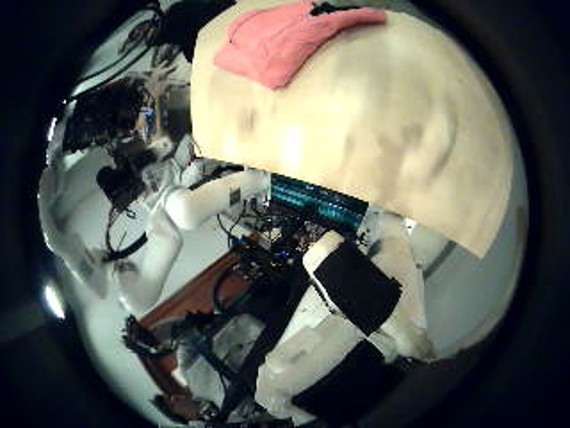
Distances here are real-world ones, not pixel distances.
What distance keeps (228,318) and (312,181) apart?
660mm

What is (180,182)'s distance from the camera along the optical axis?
119.2 cm

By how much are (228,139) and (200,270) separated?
1.527 meters

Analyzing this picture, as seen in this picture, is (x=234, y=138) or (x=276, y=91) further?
(x=234, y=138)

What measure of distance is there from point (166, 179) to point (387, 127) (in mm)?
1627

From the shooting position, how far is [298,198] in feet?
1.477

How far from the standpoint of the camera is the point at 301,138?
0.300 meters

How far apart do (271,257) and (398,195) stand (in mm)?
292

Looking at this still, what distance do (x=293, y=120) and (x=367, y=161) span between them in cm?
19.7

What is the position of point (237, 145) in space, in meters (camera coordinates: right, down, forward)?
(-0.150, -0.227, 0.429)

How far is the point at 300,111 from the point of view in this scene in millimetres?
269

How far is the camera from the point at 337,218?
393 mm

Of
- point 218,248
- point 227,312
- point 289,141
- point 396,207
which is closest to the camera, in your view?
point 396,207

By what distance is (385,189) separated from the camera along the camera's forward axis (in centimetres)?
24.0

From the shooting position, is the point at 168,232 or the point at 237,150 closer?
the point at 168,232

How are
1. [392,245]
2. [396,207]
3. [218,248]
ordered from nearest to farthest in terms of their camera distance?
[392,245]
[396,207]
[218,248]

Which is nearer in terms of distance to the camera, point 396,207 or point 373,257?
point 373,257

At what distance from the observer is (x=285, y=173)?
0.373m

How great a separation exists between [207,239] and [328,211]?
1.832 meters

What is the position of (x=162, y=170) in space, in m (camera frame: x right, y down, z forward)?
(-1.173, -0.400, 1.030)

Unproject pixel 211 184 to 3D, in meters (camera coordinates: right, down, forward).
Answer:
(-0.198, -0.074, 0.352)

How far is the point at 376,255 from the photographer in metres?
0.189

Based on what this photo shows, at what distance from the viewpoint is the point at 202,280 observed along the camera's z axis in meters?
1.263
